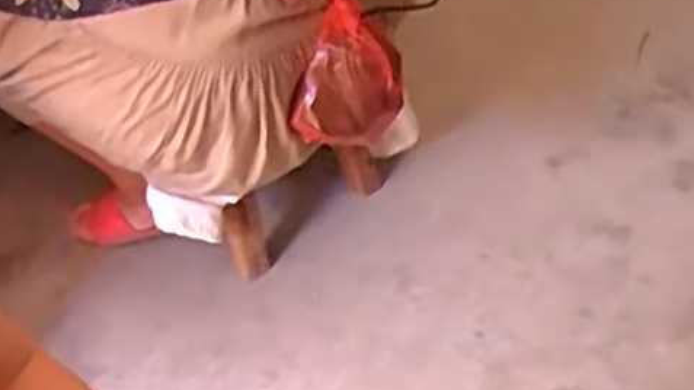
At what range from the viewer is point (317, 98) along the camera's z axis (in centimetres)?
109.5

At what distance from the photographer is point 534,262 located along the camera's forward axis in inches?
53.90

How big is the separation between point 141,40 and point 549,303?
2.242 ft

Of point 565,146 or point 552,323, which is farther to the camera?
point 565,146

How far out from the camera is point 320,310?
54.91 inches

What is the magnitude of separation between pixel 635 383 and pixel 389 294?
38.8cm

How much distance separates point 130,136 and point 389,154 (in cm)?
56.6

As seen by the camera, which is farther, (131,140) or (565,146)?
(565,146)

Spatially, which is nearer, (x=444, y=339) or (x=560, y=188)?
(x=444, y=339)

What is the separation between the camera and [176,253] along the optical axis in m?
1.524

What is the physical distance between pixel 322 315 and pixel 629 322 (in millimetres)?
458

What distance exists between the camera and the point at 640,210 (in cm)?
146.8

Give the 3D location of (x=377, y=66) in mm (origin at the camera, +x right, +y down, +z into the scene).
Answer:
(37, -158, 1092)

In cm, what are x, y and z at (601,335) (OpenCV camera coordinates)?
(35.8, 19.7, 125.0)

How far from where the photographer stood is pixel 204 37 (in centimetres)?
102.8

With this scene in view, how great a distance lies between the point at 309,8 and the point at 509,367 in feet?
1.865

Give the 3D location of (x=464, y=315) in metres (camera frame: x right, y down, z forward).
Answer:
(0.176, 0.179, 1.331)

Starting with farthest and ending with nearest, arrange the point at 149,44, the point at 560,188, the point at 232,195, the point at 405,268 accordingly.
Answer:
the point at 560,188
the point at 405,268
the point at 232,195
the point at 149,44

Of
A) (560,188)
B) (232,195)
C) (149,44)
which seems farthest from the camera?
(560,188)

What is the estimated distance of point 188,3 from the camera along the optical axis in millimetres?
1012

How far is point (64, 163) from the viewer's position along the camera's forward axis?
147.4 cm

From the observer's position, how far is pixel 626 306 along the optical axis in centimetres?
130.8

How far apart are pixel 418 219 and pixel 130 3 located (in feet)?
2.133
